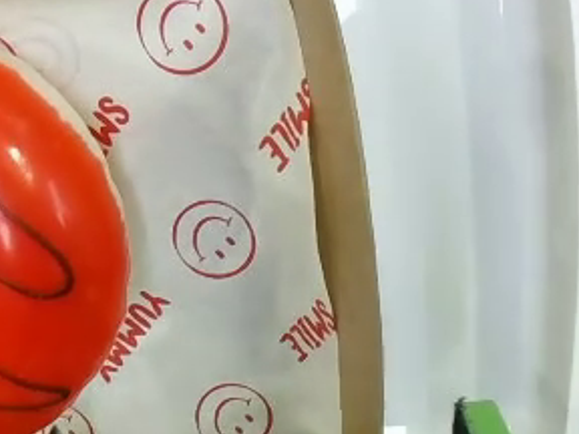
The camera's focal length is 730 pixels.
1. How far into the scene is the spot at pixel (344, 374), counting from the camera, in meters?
0.148 m.
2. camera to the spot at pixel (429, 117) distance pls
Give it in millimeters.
142 mm.
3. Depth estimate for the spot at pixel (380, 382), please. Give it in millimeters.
136 mm.
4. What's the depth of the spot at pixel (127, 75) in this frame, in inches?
5.4 in.
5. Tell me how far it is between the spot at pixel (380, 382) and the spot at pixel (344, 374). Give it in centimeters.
1.4 cm.
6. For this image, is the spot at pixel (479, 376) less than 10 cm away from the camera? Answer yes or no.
No.
